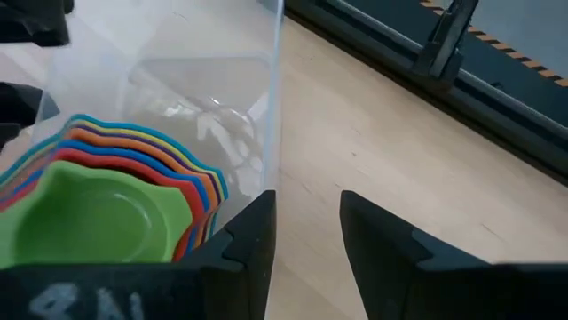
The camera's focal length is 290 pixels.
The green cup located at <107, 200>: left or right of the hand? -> Looks like left.
